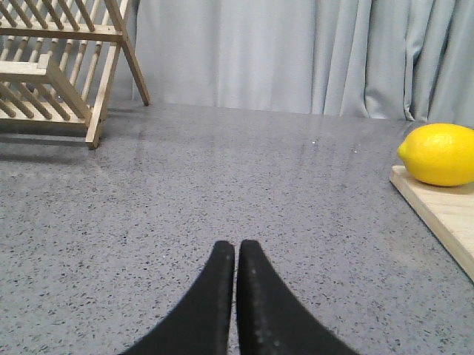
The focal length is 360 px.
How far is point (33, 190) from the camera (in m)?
0.367
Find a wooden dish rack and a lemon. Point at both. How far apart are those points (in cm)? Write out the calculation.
Wooden dish rack: pixel (53, 36), depth ≈ 53.9 cm
Lemon: pixel (437, 153), depth ≈ 35.5 cm
Gap across the image ≈ 49.4 cm
Depth gap = 53.9 - 35.5 = 18.4 cm
Total distance = √(gap across the image² + depth gap²) = √(49.4² + 18.4²) = 52.7 cm
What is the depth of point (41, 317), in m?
0.216
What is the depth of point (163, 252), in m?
0.280
